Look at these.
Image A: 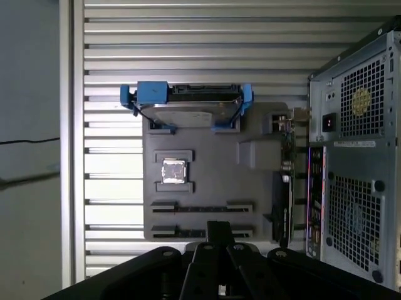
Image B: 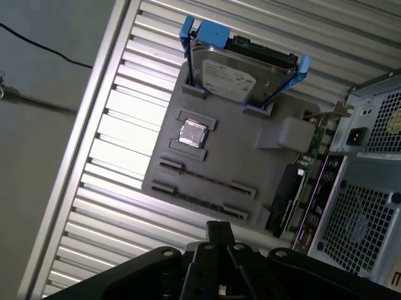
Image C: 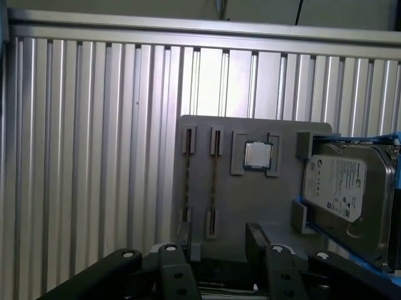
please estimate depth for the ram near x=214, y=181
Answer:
About 33.1 cm
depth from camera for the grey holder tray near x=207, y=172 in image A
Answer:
About 36.8 cm
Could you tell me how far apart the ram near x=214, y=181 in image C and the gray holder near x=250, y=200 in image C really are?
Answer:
About 5.5 cm
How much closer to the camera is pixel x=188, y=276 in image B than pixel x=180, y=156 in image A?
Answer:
27.5 cm
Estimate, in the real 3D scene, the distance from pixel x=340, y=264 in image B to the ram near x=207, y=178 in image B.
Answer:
About 19.2 cm
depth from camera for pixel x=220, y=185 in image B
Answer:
About 36.7 cm
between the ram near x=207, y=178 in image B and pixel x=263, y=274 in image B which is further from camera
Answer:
The ram near x=207, y=178 in image B
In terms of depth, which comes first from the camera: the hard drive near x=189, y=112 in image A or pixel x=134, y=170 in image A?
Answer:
The hard drive near x=189, y=112 in image A
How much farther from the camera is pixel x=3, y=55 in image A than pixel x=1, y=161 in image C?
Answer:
85.0 cm
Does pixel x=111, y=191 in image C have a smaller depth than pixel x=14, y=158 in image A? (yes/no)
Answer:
Yes
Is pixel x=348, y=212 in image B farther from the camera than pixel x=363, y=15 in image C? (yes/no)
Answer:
No
